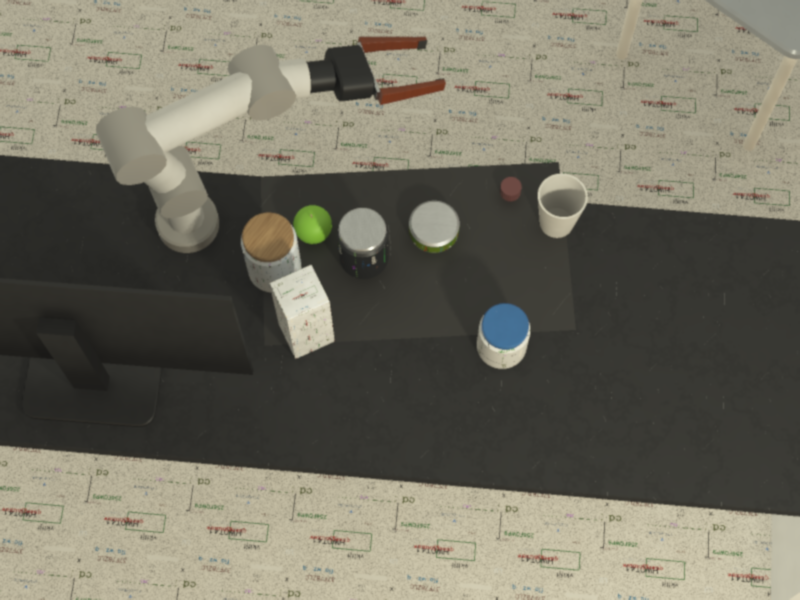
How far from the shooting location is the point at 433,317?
8.199ft

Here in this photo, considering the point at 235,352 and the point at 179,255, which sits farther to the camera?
the point at 179,255

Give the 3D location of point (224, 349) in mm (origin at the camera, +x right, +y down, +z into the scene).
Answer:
(-267, 75, 2276)

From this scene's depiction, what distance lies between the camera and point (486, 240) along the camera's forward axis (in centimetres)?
254.9

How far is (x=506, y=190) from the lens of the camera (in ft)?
8.38

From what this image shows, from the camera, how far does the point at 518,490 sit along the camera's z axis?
2413mm

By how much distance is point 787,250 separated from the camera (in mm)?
2541

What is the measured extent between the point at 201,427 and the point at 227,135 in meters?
1.28

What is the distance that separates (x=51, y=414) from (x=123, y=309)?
375 millimetres

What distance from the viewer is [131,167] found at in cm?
220.4

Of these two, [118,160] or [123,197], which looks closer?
[118,160]

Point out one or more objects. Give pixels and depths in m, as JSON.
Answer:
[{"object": "cap", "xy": [510, 189], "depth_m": 2.556}, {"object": "jar", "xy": [503, 336], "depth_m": 2.377}]

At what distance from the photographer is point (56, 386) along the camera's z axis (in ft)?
8.03

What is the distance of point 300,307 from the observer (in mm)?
2305

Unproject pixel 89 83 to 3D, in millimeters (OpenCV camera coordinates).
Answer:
(-750, -523, 3616)

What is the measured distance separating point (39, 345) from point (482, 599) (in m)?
1.25

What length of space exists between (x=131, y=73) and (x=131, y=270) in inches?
47.99

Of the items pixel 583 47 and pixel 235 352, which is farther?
pixel 583 47
